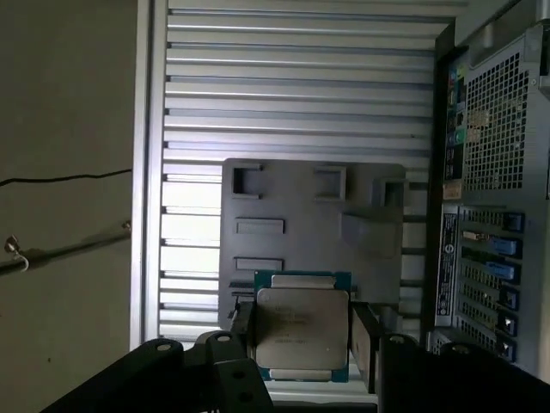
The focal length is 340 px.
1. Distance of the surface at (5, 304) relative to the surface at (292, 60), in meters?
1.451
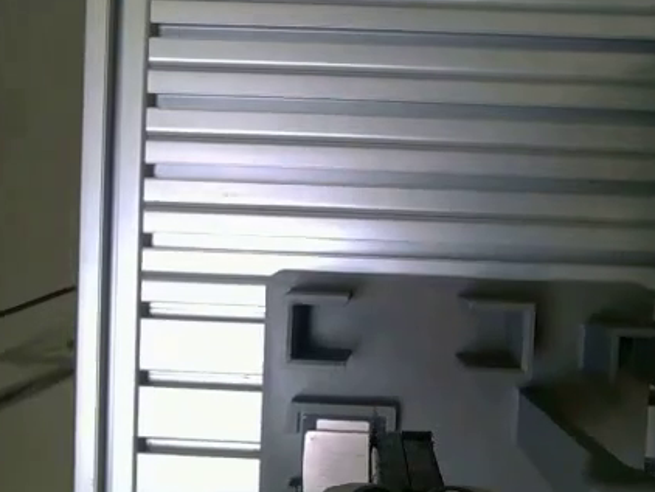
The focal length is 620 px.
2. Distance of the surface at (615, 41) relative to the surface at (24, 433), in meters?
1.254
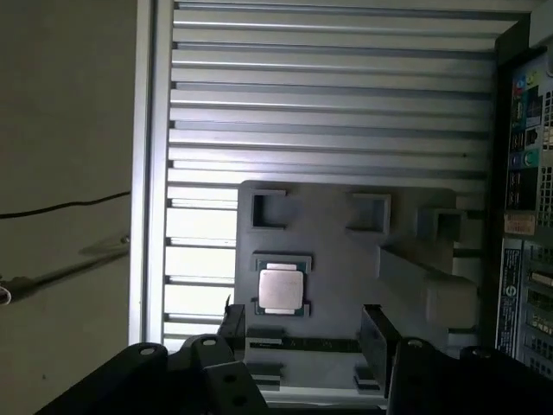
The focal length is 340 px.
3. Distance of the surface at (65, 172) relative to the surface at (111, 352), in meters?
0.652
